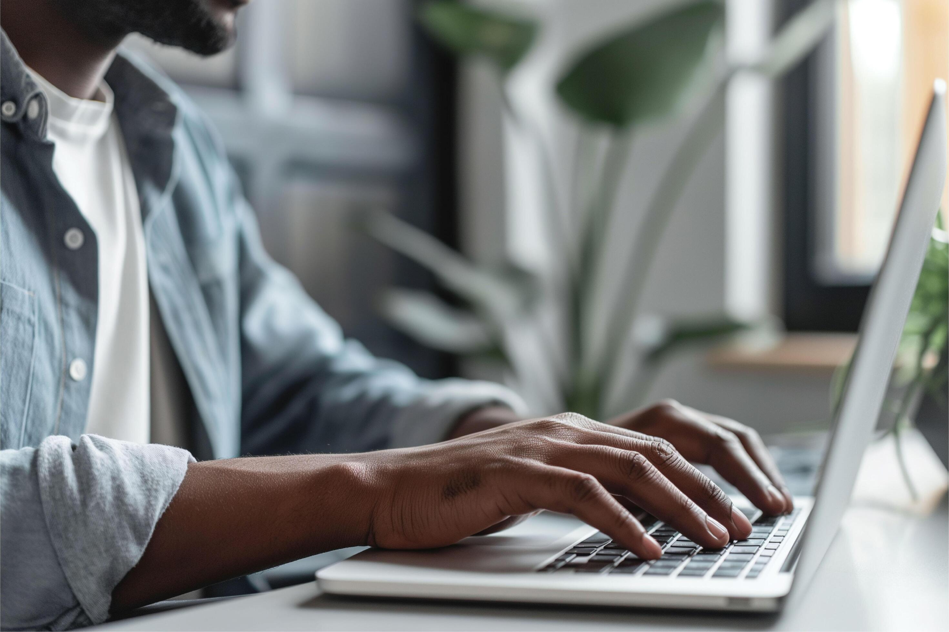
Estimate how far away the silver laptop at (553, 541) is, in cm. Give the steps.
Opposite edges: (319, 589), (944, 99)
Actual size ≈ 41.3 cm
Size in pixels = √((944 − 319)² + (589 − 99)²) = 794 px
Focal length ≈ 850 px
Depth = focal length × actual size ÷ size in pixels = 850 × 41.3 ÷ 794 = 44.2 cm
